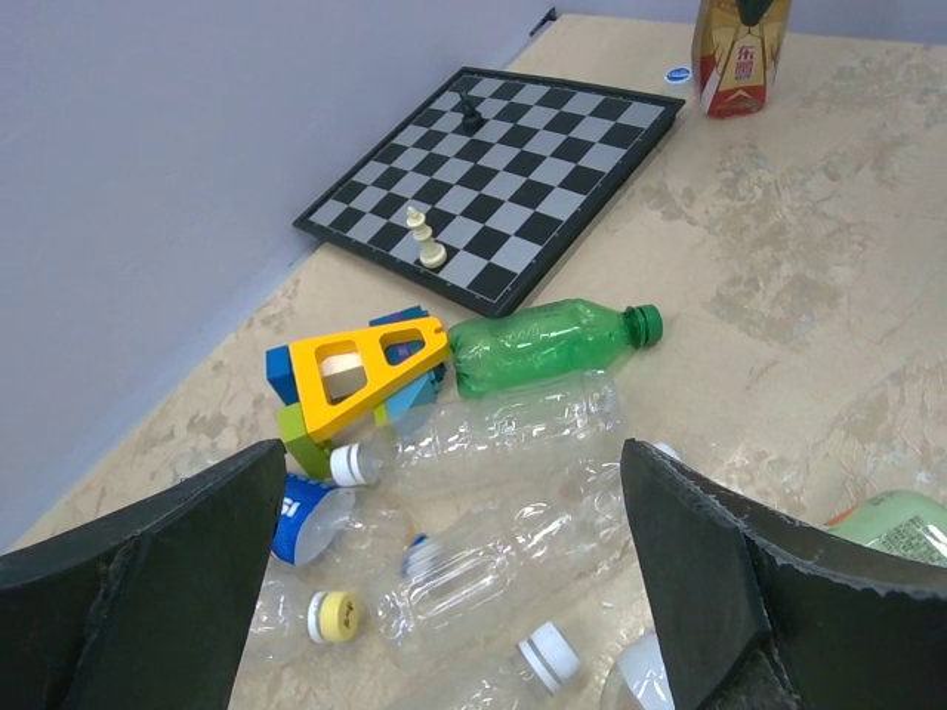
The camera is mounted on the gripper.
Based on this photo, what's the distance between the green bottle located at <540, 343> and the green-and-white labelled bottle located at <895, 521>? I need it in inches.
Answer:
9.1 inches
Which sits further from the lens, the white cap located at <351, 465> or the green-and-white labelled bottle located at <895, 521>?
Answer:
the white cap
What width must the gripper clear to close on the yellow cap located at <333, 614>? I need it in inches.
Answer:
1.4 inches
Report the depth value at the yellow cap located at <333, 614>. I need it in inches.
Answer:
14.0 inches
